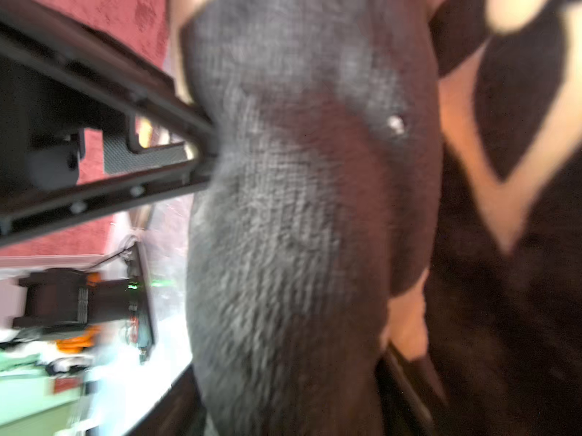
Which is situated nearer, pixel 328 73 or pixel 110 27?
pixel 328 73

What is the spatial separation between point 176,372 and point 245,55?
364 mm

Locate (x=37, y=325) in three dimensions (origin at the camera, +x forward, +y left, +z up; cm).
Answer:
(30.4, 30.9, -12.2)

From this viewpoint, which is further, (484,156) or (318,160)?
(484,156)

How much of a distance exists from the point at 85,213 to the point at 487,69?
14.0cm

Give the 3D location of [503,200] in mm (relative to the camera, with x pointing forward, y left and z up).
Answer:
(84, -74, 6)

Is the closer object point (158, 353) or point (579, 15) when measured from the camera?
point (579, 15)

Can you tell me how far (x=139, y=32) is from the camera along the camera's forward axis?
0.455m

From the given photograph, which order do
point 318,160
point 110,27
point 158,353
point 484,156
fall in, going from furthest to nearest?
point 110,27 > point 158,353 > point 484,156 > point 318,160

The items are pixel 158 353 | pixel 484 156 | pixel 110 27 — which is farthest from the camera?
pixel 110 27

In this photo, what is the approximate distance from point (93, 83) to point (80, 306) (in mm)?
401

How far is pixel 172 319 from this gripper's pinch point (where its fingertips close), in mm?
307

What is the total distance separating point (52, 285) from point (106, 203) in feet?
1.235

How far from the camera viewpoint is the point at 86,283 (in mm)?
371

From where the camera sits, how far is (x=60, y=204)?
2.79 inches

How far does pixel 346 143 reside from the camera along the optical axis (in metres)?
0.062

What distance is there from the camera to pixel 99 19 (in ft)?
1.392

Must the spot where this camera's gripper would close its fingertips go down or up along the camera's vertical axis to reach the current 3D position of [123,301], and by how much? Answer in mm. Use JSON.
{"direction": "down", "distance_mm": 75}

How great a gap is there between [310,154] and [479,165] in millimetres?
70

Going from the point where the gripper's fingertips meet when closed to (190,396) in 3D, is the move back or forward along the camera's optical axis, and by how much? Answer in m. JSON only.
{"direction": "back", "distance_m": 0.026}

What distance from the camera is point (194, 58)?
0.220 feet

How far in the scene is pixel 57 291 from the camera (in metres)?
0.333

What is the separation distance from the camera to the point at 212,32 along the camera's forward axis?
0.065 metres

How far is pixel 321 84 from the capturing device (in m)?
0.062

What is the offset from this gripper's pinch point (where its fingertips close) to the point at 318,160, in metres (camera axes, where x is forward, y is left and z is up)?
(-0.035, -0.005, 0.063)

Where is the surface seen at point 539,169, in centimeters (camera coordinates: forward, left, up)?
(7.6, -7.9, 1.4)
